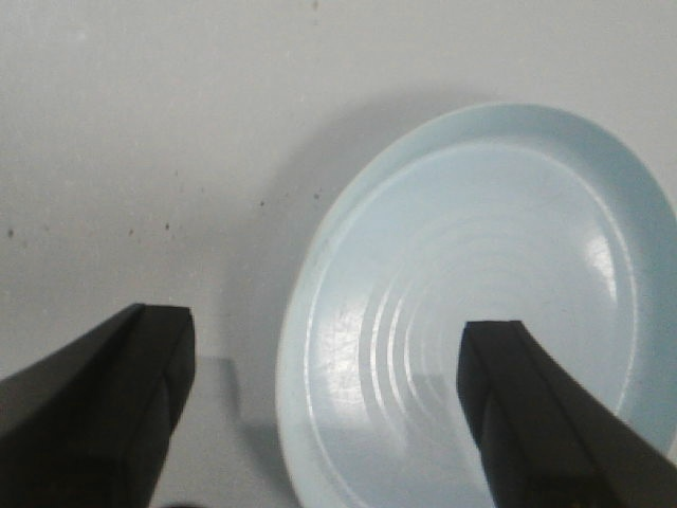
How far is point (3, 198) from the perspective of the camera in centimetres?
15.0

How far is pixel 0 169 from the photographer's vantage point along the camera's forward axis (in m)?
0.149

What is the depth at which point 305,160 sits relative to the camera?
0.181m

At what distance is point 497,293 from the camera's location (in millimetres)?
213

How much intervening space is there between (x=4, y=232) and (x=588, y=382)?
0.233 metres

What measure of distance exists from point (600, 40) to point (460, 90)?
0.075m

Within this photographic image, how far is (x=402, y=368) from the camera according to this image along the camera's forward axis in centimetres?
19.6

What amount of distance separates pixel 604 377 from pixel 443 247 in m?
0.105

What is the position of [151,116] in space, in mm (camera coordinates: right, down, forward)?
(-58, -35, 162)

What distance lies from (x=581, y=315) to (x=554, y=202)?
5.2 centimetres

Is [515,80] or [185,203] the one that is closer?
[185,203]

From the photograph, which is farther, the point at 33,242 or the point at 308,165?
the point at 308,165

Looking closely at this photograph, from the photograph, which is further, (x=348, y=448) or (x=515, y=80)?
(x=515, y=80)

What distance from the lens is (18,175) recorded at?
0.495ft

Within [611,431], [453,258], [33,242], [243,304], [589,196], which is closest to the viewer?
[611,431]

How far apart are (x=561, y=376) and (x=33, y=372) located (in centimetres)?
8.7

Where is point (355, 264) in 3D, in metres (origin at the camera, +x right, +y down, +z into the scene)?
(0.006, 0.012, 0.188)

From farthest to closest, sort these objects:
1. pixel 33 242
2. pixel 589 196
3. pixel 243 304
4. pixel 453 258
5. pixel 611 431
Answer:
pixel 589 196 > pixel 453 258 > pixel 243 304 > pixel 33 242 > pixel 611 431

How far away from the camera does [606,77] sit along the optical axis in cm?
22.8

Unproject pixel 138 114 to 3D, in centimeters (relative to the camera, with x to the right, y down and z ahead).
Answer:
(-6.2, -3.6, 16.1)

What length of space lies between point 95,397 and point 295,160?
114 millimetres

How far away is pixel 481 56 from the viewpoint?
0.669ft

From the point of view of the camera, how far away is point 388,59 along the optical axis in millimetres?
189
